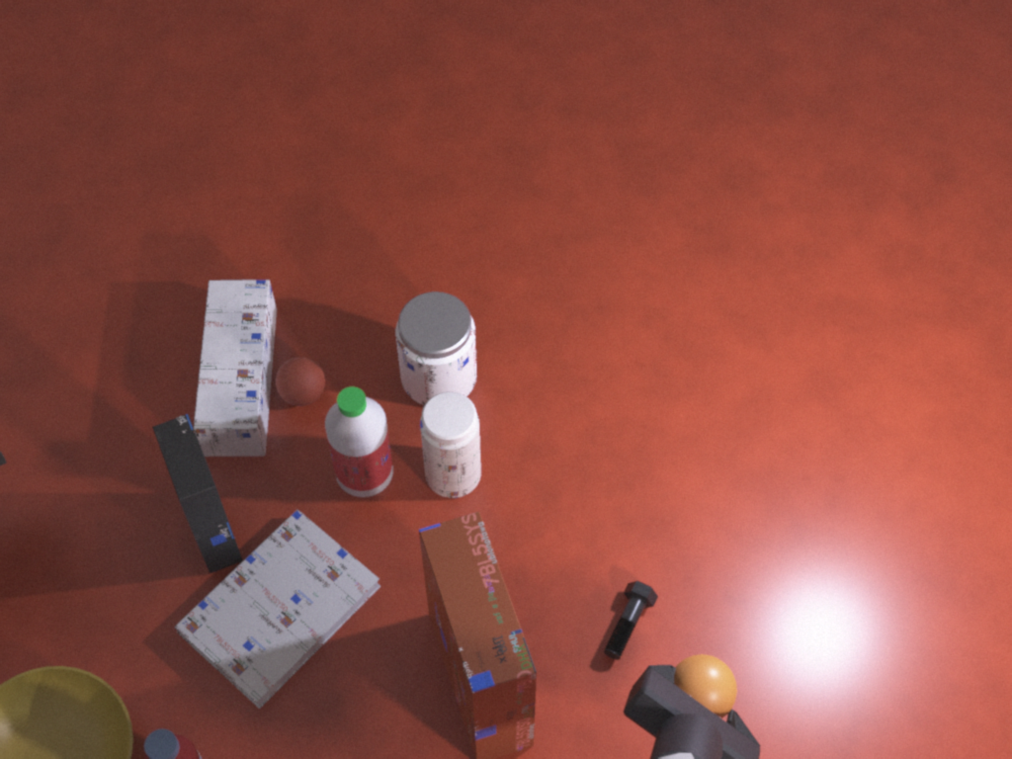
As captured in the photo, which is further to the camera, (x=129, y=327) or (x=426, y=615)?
(x=129, y=327)

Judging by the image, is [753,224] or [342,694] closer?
[342,694]

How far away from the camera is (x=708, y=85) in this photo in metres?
2.08

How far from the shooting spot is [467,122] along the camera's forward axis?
2.05 m

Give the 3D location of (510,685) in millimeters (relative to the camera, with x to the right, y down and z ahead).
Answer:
(4, 281, 1442)

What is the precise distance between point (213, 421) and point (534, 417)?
36.6 centimetres

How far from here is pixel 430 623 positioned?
1697 mm

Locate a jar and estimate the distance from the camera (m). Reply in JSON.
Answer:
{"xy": [436, 346], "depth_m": 1.729}

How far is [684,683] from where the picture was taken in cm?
150.0

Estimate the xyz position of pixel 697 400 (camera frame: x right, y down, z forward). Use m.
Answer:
(0.224, 0.025, 1.835)

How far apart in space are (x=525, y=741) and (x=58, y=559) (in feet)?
1.83

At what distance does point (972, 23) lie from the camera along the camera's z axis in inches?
83.83

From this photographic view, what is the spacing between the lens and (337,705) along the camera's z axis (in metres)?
1.65

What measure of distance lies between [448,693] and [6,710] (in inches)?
17.99

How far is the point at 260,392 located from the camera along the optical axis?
176.7 centimetres

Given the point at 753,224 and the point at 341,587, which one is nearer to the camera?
the point at 341,587

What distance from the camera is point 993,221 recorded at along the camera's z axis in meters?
1.96

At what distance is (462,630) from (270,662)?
0.967 ft
